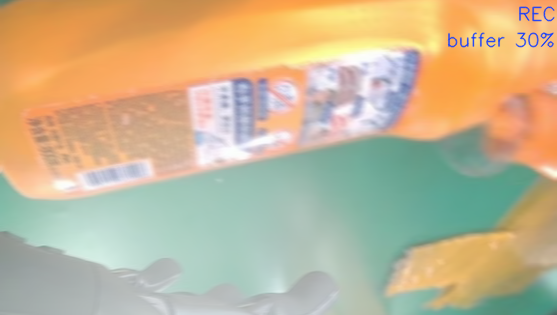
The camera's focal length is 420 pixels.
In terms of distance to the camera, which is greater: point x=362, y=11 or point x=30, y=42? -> Point x=362, y=11
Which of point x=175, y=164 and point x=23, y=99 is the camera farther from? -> Point x=175, y=164
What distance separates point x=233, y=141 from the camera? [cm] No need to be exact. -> Around 18cm
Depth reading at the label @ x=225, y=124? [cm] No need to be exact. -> Around 18cm
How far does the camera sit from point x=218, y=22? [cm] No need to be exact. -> Around 16cm
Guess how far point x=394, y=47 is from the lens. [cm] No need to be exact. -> Around 18cm
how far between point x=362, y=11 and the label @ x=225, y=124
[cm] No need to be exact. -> Around 7cm
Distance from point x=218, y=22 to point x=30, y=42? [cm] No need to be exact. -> Around 7cm
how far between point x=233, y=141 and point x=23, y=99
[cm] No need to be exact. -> Around 8cm
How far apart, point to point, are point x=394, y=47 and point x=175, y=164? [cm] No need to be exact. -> Around 11cm
